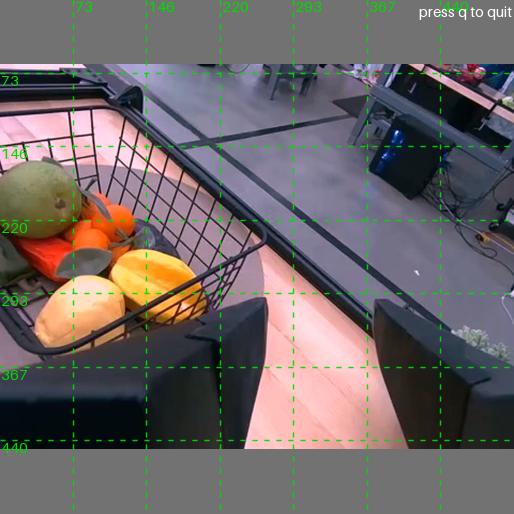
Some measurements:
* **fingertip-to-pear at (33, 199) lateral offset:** 264 mm left
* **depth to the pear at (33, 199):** 333 mm
